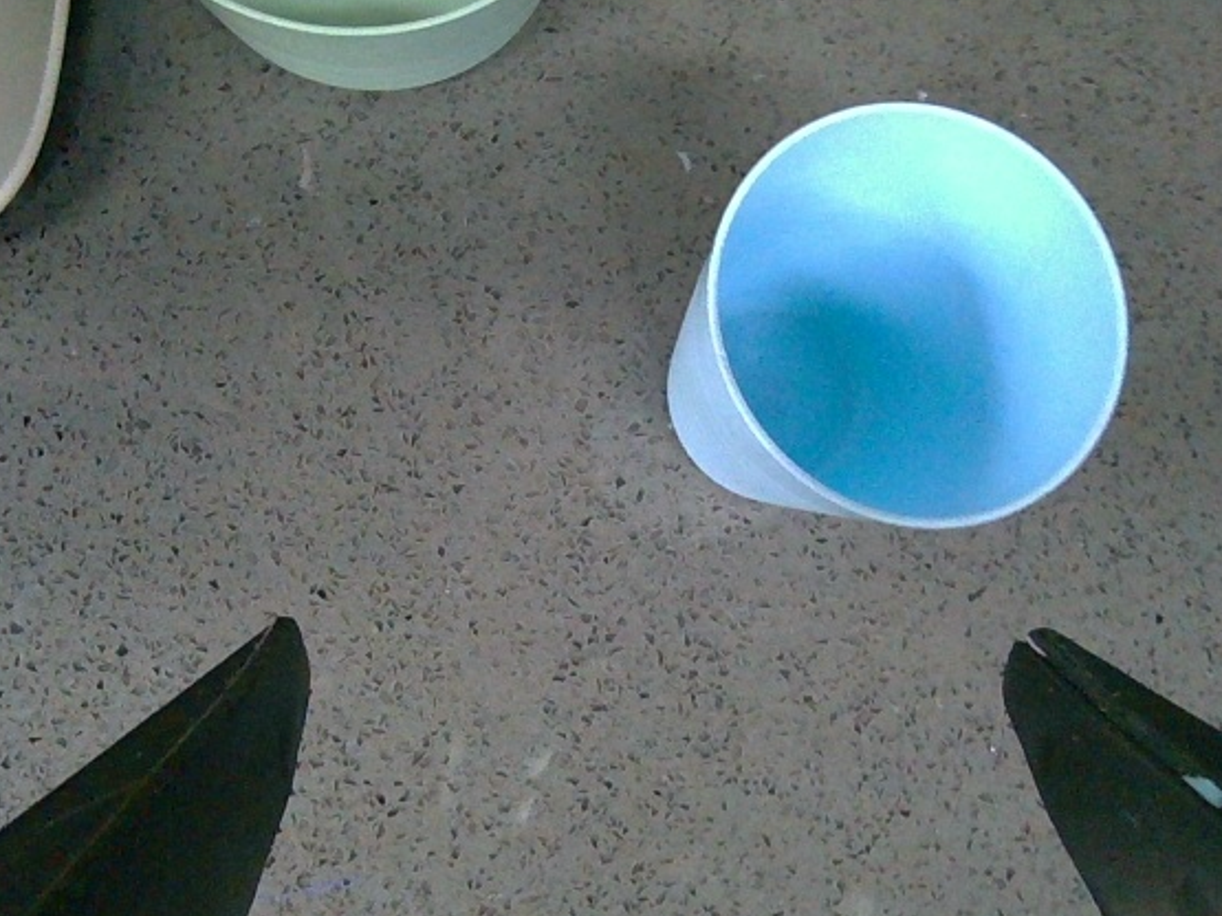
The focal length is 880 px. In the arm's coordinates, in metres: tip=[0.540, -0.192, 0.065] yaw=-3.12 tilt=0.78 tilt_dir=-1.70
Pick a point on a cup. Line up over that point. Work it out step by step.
Cup: at (868, 390)
Going straight down, the gripper lands at: (521, 670)
Gap right in the image ≈ 0.086 m
Gap up in the image ≈ 0.073 m
Image right, in the arm's axes = (cos(yaw), sin(yaw)) = (cos(-3.12), sin(-3.12)) = (-1.000, -0.022)
Image up, in the arm's axes = (-sin(yaw), cos(yaw)) = (0.022, -1.000)
Move = gap right × image right + gap up × image up = 0.086 × (-1.000, -0.022) + 0.073 × (0.022, -1.000) = (-0.084, -0.075) m
Target = tip + move = (0.540, -0.192) + (-0.084, -0.075) = (0.456, -0.267) m
Length of the move = √((-0.084)² + (-0.075)²) = 0.113 m
Lined up before moving (within 0.02 m)? 0.113 ≥ 0.02, so no
